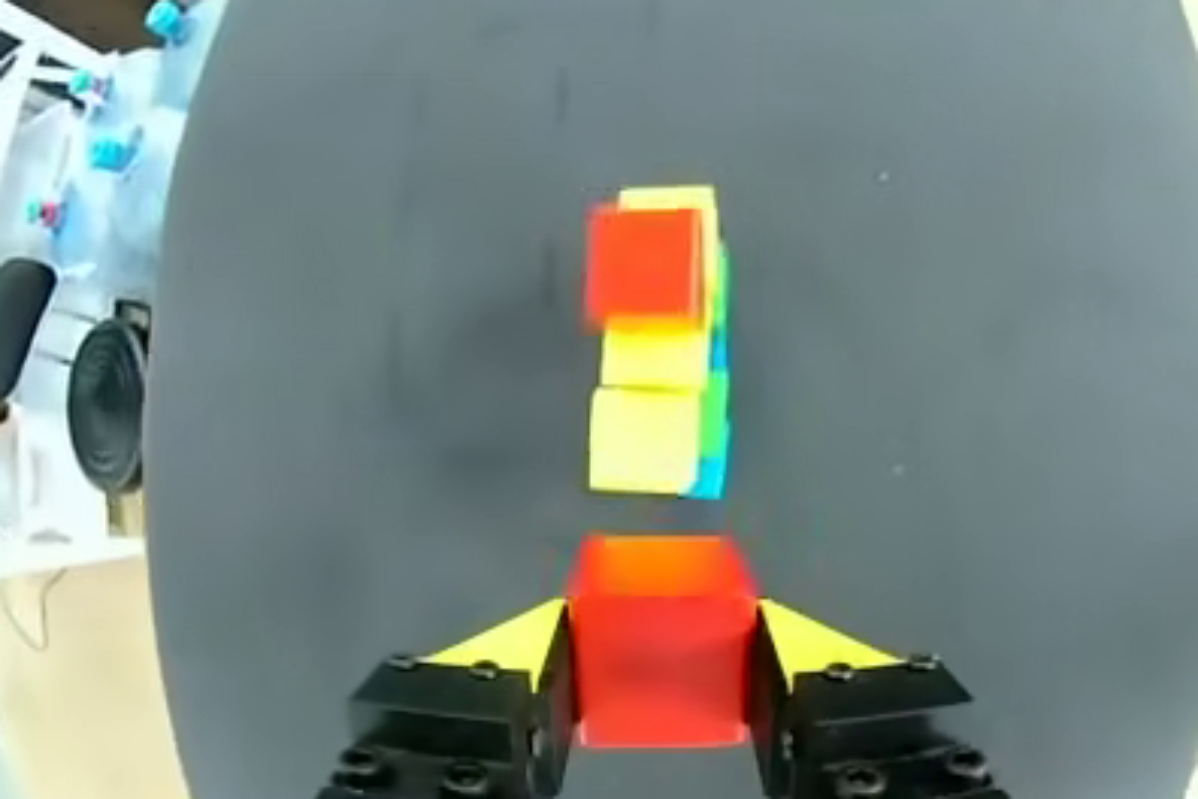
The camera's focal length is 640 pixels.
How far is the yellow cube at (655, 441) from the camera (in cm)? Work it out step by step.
Physical size ≈ 3.3 cm
Edges: (591, 441), (697, 441)
Apparent size = 697 − 591 = 106 px
Depth = focal length × physical size / apparent size = 640 × 3.3 / 106 = 19.9 cm
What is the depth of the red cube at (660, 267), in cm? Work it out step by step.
Physical size ≈ 3.1 cm
Edges: (588, 267), (703, 267)
Apparent size = 703 − 588 = 115 px
Depth = focal length × physical size / apparent size = 640 × 3.1 / 115 = 17.3 cm
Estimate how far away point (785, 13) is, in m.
0.290
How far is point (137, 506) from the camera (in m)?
1.160
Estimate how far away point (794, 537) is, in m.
0.270
